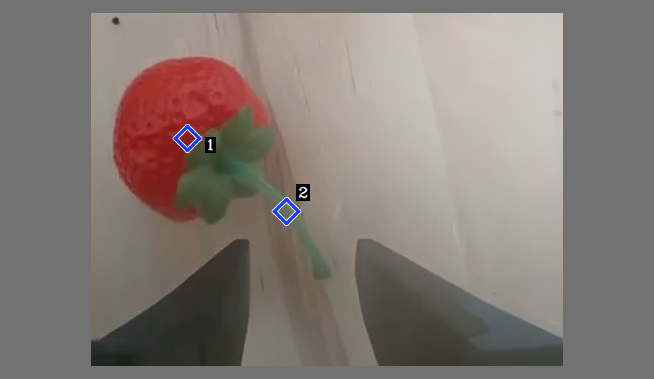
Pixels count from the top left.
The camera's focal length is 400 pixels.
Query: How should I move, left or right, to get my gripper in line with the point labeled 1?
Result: Left.
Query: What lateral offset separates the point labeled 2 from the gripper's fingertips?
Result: Left 6 mm.
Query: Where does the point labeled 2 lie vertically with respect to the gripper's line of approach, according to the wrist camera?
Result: Up 9 mm.
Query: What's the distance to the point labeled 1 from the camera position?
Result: 87 mm.
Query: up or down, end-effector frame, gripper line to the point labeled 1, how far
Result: Up 34 mm.
